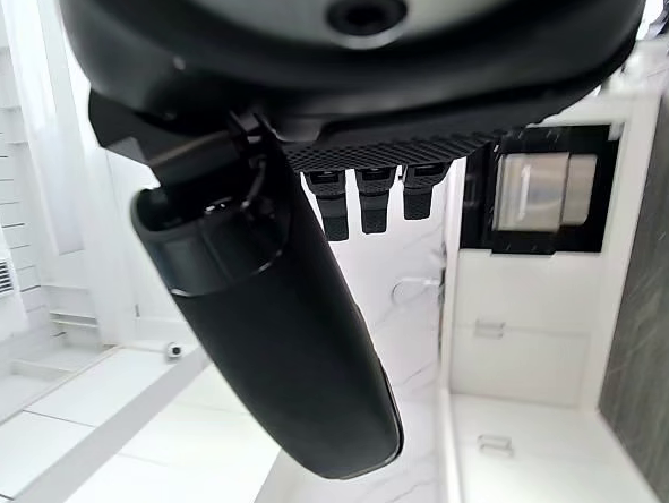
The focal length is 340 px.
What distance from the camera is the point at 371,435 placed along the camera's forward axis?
0.279 ft

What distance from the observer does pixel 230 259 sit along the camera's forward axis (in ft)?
0.199

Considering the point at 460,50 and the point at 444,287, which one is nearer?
the point at 460,50

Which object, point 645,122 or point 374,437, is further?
point 645,122

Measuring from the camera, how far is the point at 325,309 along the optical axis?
0.071 metres

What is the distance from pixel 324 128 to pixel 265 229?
0.069 feet

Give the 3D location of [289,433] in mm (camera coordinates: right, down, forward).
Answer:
(-11, 43, 79)

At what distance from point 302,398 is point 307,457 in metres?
0.019

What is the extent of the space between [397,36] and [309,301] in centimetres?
4.7

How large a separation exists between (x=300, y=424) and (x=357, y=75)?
72mm

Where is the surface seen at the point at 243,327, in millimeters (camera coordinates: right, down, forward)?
(-18, 15, 67)

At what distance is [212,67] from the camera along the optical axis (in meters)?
0.046

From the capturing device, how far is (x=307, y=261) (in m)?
0.068

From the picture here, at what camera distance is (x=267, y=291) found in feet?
0.211

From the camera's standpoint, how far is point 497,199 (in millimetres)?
1280

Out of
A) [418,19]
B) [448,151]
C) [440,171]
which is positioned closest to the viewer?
[418,19]

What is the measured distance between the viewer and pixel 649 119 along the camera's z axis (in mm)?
1261

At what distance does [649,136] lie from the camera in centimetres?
127.2

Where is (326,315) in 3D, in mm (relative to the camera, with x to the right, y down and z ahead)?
(-2, 13, 71)

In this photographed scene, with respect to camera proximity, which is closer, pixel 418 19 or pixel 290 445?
pixel 418 19

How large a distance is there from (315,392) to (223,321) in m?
0.027

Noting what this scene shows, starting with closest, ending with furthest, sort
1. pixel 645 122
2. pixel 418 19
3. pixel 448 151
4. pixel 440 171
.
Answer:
pixel 418 19, pixel 448 151, pixel 440 171, pixel 645 122

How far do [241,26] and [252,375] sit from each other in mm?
62
